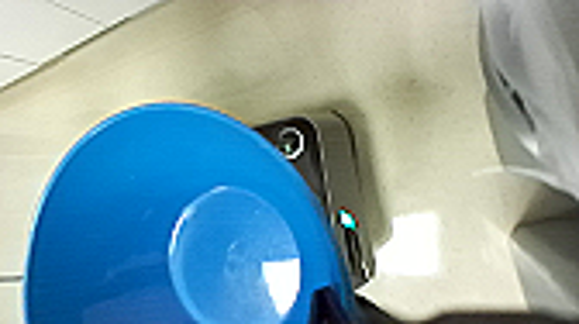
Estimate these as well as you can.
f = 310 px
what depth is the spot at 380,236 at
Measure in m. A rough figure will do. Number only.
0.77

From the camera's point of view, is the spot at 149,201 or the spot at 391,267 farther away?
spot at 391,267

Is the spot at 91,18 farther from the camera than the spot at 460,18? Write 1 for yes and 0 for no.
1

I want the one farther from the camera, the spot at 101,29 or the spot at 336,174.
spot at 101,29

What's the straight distance from the spot at 101,29 over to the spot at 91,18 (m)? A rough figure will do. Number only.
0.09

How far from the spot at 149,201 is the spot at 391,267 (m)? A rough figure will do. Number only.
0.69

